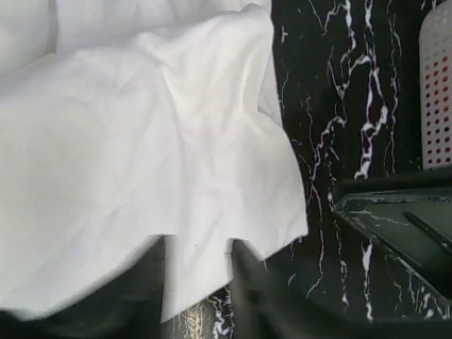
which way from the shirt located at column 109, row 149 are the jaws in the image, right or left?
right
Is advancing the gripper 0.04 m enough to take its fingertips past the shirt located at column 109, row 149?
no
